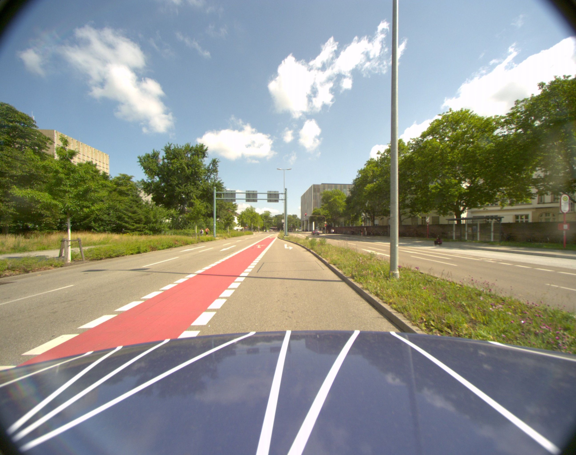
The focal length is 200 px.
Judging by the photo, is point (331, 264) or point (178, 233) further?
point (178, 233)

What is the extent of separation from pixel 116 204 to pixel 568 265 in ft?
143

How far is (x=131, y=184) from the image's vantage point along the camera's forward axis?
113ft

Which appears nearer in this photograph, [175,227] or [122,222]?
[122,222]

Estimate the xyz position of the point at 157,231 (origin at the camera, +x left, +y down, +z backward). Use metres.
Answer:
(19.70, 0.28, -30.38)

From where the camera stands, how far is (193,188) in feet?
117

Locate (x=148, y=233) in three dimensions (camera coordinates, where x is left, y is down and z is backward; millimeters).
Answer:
(20206, 529, -29090)

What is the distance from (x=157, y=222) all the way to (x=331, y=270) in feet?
101

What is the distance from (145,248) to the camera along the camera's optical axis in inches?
553

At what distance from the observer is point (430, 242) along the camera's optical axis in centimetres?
2209

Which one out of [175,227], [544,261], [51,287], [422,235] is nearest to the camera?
[51,287]

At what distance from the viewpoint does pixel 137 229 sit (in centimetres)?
2818

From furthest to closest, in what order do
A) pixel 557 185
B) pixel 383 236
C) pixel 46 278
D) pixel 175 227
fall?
pixel 175 227
pixel 383 236
pixel 557 185
pixel 46 278

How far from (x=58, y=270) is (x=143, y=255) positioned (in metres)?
4.75

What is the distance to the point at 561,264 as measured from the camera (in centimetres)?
982

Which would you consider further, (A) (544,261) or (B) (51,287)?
(A) (544,261)

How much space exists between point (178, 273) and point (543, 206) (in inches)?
2595

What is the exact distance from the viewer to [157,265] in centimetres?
1017

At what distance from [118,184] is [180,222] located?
1159 centimetres

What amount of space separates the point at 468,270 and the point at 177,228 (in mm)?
43592

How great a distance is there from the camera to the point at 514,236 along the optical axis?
77.3ft

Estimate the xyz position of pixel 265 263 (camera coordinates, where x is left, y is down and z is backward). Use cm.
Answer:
(118, 166, -989)

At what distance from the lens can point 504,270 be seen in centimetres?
835
